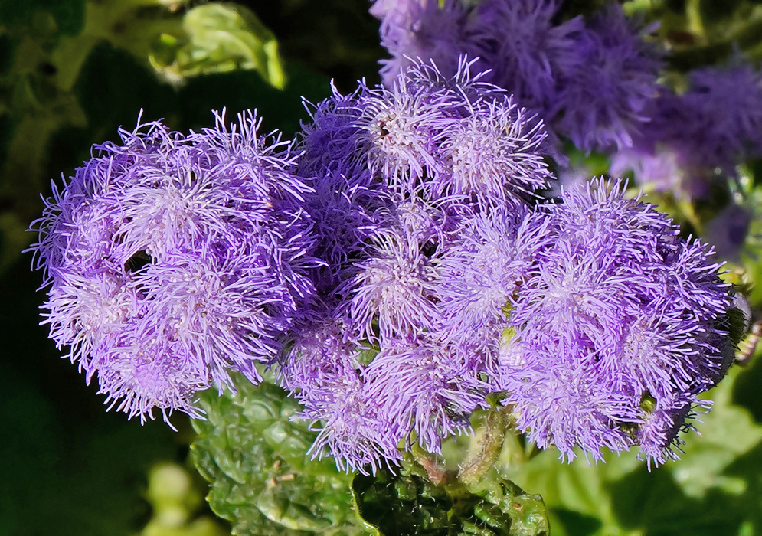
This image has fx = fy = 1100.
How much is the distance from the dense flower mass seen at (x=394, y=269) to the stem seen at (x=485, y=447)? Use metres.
0.025 m

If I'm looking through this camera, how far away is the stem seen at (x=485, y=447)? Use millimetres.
112 mm

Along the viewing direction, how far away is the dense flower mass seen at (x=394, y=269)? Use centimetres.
9.8 cm

